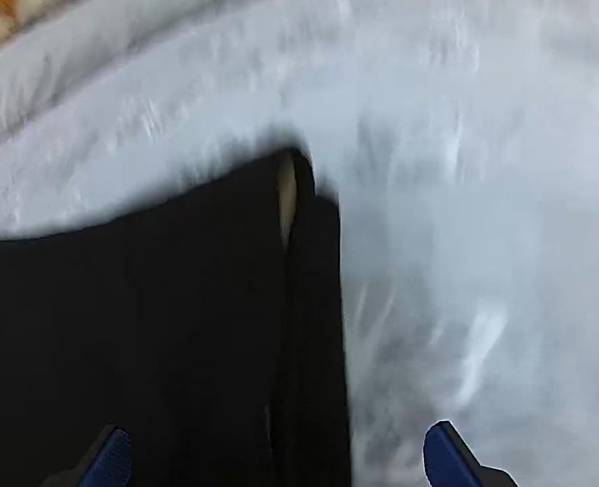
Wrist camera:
closer to camera: point (x=86, y=80) or point (x=177, y=264)?
Answer: point (x=177, y=264)
So which is further, point (x=166, y=322) or point (x=538, y=321)?
Answer: point (x=166, y=322)
Say the depth of point (x=332, y=233). I need it in centimeters.
Answer: 21.7 centimeters
